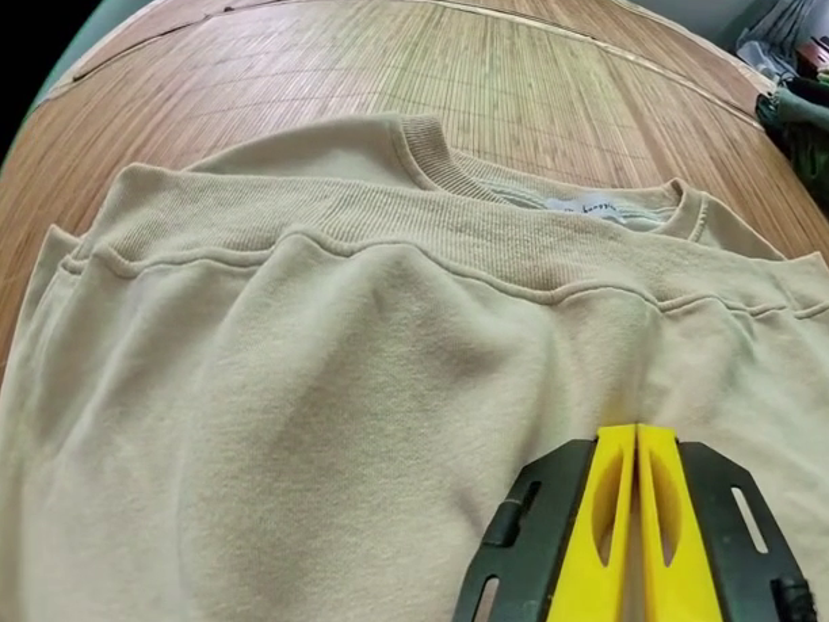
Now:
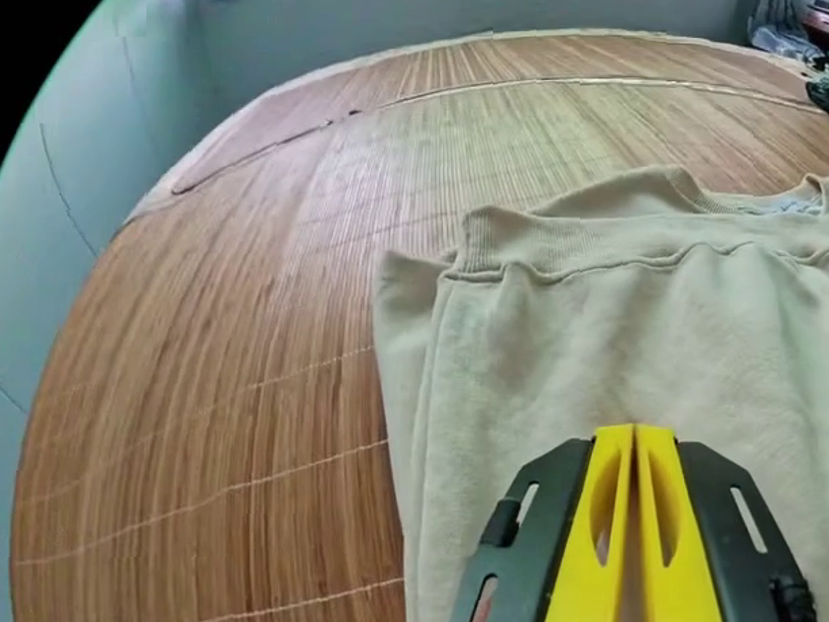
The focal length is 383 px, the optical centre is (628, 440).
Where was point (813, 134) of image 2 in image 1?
[728, 141]
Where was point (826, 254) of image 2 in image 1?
[580, 285]
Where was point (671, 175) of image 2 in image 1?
[400, 128]
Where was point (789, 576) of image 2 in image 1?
on the gripper
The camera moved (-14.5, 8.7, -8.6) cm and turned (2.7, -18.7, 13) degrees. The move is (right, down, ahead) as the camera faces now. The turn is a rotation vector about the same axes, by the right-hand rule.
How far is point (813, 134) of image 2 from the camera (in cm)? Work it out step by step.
In image 1: (728, 141)
Lens distortion: too large to triangulate
Depth by eye ≈ 50.4 cm
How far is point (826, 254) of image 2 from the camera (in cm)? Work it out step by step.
In image 1: (580, 285)
Lens distortion: too large to triangulate
Depth by eye ≈ 27.2 cm
